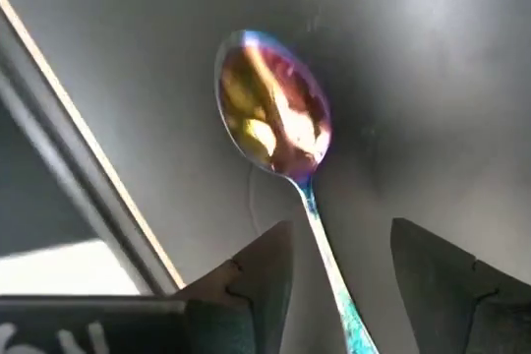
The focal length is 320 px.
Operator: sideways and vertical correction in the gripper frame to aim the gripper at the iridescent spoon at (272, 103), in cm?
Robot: 2.6cm to the left / 4.0cm up
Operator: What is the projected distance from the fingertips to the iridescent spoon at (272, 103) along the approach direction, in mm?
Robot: 25mm
